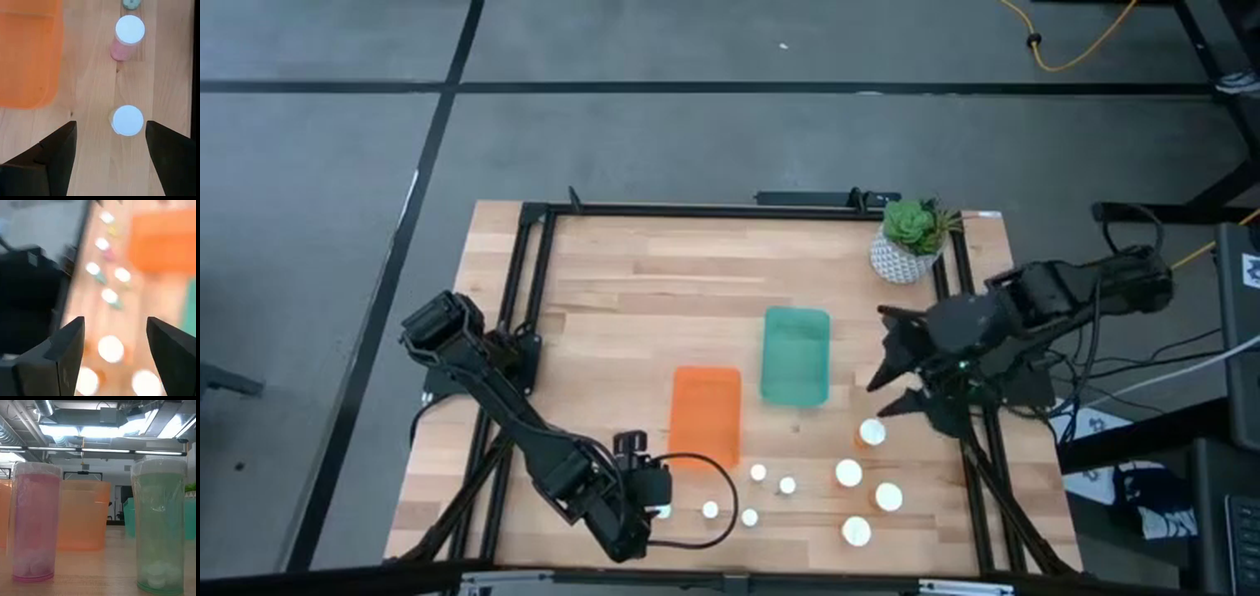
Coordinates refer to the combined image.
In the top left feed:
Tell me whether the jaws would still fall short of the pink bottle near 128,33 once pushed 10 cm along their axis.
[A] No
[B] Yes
A
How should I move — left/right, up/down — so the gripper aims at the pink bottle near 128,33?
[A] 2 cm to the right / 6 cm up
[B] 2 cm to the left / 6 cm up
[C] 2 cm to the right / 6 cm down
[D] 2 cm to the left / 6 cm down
A
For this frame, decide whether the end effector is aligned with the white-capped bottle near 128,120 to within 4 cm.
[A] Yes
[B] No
A
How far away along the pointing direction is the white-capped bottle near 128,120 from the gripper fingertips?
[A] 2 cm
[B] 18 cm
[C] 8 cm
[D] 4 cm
D
